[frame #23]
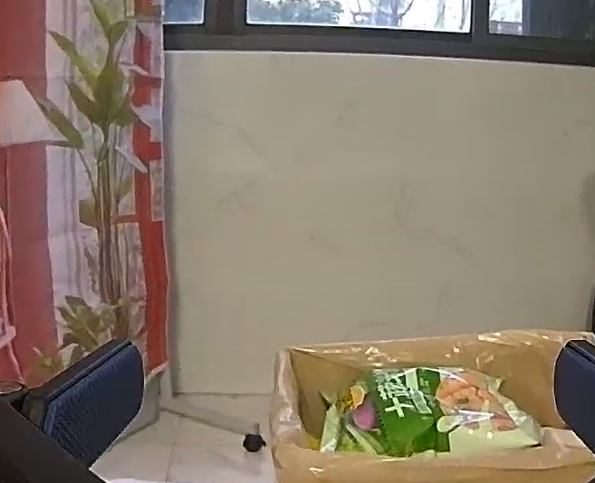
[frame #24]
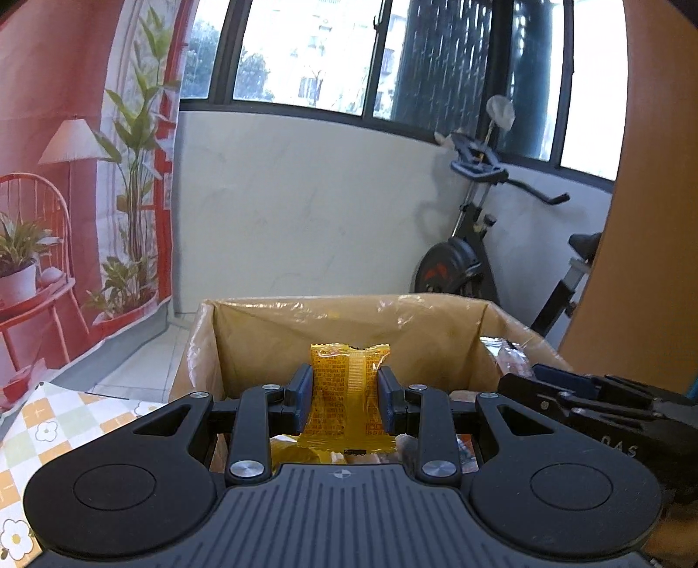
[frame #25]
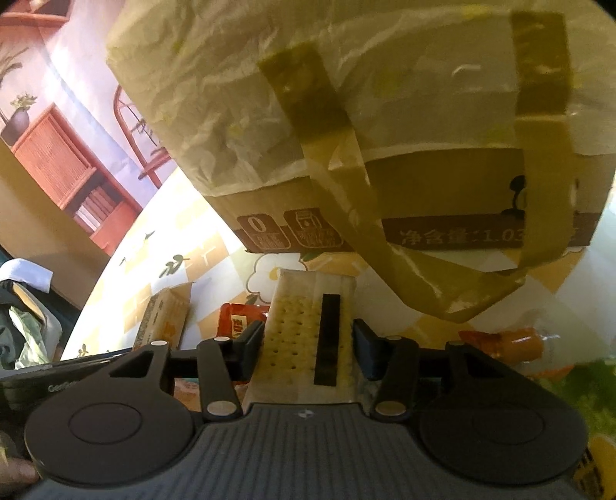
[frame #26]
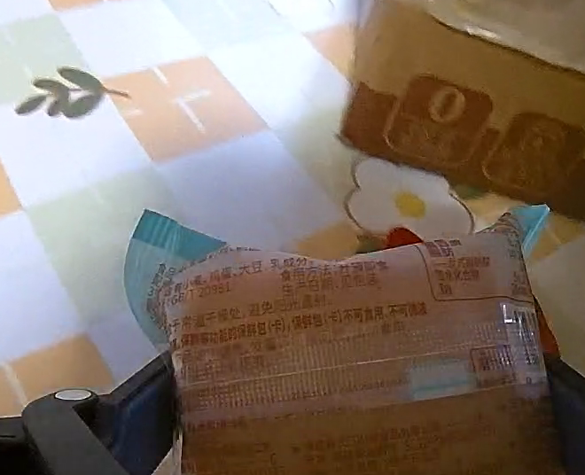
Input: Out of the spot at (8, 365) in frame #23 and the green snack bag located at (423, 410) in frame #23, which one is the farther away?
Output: spot at (8, 365) in frame #23
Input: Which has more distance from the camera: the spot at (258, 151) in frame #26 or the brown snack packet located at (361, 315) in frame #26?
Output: spot at (258, 151) in frame #26
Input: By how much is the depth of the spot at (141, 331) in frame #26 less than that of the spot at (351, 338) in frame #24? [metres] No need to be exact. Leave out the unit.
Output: 0.1
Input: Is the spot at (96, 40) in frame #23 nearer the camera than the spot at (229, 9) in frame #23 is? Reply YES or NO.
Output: YES
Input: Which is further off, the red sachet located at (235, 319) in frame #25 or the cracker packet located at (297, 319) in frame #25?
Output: red sachet
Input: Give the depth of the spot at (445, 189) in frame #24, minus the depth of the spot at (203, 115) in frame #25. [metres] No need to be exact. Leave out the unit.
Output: 1.5
